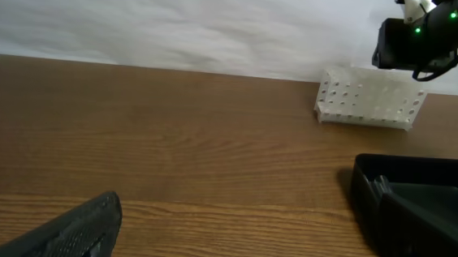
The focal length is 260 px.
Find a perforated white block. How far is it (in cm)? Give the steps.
Location: (370, 98)
Endpoints: (317, 93), (422, 102)
Size in the image = √((422 - 317)² + (102 - 93)²) = 105 px
Actual size ≈ 18.9 cm
Depth = focal length · actual size / size in the image = 260 · 18.9 / 105 = 46.8 cm
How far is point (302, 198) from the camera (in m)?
0.325
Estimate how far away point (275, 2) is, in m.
0.551
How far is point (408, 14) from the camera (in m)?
0.353
